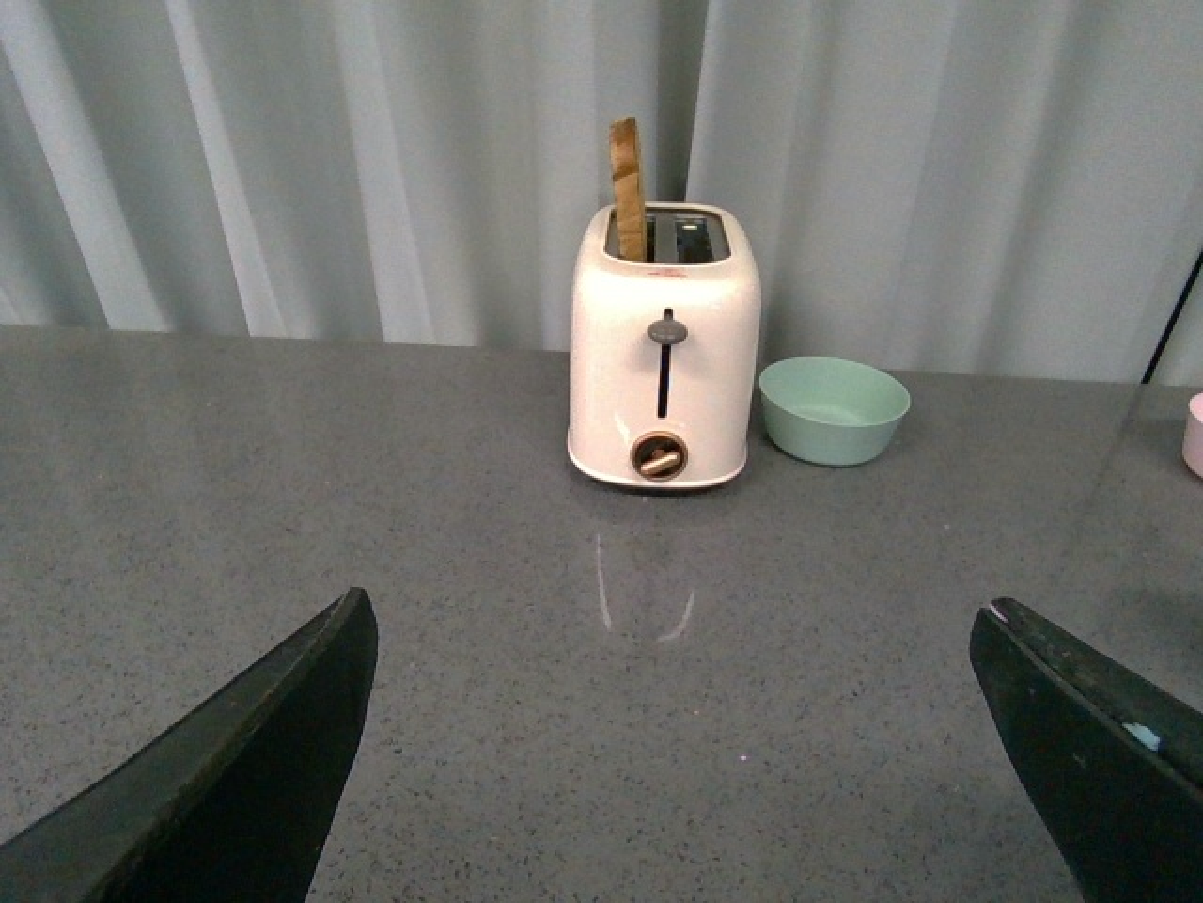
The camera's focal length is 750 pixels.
Q: To centre the green bowl near (x=820, y=431) in view, should the wrist camera pan right or left?
A: right
Q: Is the green bowl near (x=820, y=431) lost if only the left half of the frame is kept?
A: yes
